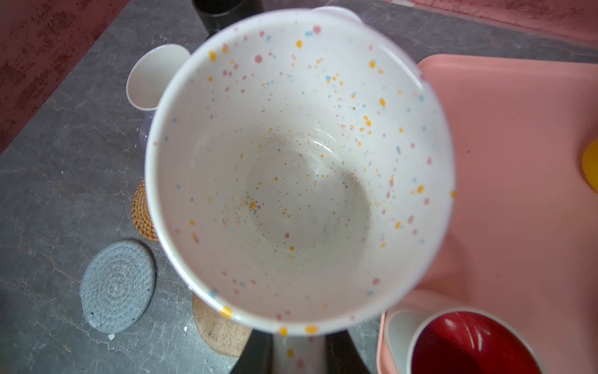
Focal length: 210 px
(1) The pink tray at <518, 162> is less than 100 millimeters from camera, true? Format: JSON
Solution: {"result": false}
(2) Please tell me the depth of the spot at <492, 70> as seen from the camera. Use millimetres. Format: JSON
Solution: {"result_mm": 274}
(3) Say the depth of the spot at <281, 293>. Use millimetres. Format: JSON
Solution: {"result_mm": 68}
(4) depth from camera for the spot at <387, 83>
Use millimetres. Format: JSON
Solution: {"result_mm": 71}
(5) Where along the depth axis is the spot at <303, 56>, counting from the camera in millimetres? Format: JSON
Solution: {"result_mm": 76}
